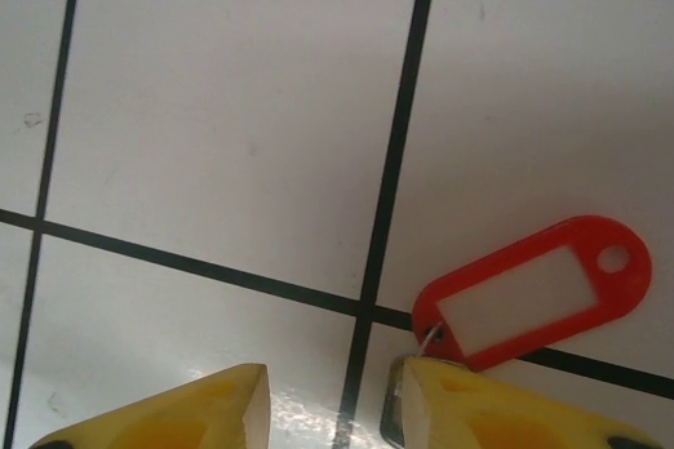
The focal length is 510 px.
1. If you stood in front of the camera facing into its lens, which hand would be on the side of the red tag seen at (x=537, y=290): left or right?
left
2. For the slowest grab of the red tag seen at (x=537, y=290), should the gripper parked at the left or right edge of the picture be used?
left
